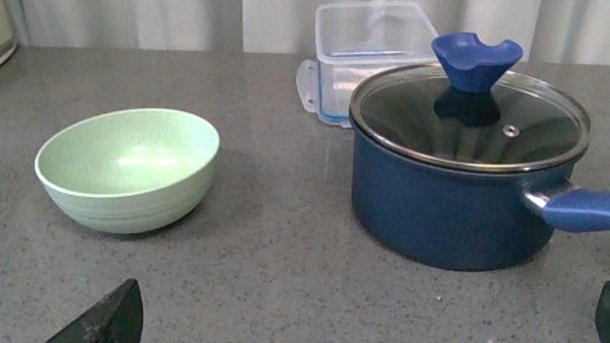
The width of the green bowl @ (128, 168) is 0.125 m.
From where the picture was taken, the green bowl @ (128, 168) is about 0.474 m away.
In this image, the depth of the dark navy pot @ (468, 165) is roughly 0.336 m.
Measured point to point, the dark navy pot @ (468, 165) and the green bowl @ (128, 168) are 0.288 m apart.
